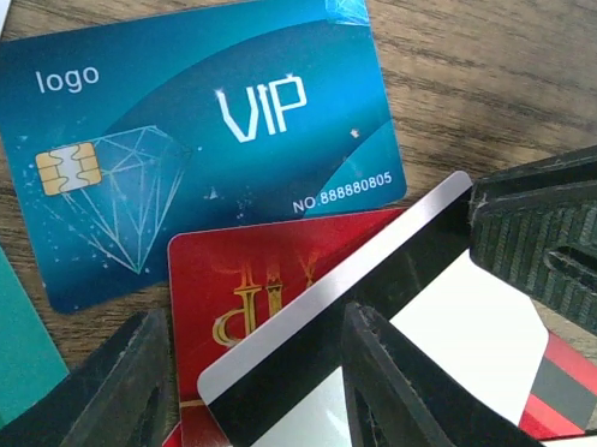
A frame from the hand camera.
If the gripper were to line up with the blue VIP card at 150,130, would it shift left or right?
left
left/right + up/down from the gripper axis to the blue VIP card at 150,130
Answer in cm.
left: 2.2, then up: 3.7
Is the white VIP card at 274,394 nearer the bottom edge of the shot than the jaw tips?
yes
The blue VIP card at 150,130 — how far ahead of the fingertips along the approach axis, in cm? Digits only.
2.0
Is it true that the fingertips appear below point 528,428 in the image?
no
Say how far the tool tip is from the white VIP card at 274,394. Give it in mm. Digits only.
14
